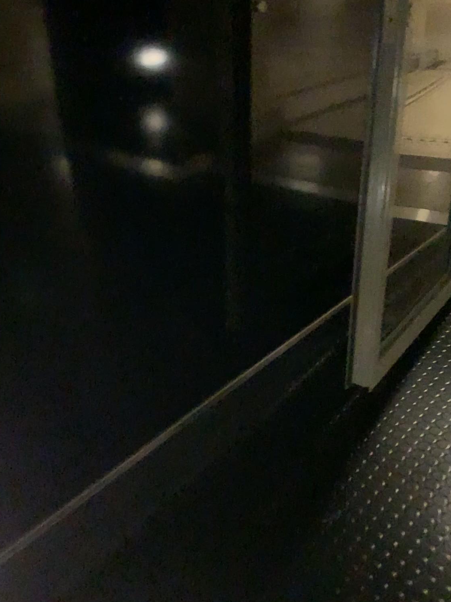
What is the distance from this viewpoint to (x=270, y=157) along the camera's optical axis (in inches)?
58.3

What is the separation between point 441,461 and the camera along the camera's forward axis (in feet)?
5.30

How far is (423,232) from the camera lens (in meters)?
2.16

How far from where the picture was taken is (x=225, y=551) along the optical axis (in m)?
1.43

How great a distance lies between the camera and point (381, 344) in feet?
6.08

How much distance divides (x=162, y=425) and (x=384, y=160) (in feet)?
2.68

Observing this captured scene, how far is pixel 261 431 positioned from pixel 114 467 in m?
0.50

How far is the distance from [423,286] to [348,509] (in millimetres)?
885

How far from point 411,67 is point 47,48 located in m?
0.92

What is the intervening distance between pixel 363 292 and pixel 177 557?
2.53ft

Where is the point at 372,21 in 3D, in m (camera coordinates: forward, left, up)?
(1.62, -0.38, 0.72)

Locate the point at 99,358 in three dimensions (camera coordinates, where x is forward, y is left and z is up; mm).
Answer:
(1245, 247, -113)

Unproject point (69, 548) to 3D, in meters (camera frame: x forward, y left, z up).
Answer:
(1.36, 0.33, -0.53)

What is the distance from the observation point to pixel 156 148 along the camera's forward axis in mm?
1197

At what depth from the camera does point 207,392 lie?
5.24ft

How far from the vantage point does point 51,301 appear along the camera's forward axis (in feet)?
3.65

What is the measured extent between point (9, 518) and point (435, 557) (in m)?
0.89

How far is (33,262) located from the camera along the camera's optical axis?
1.06 meters
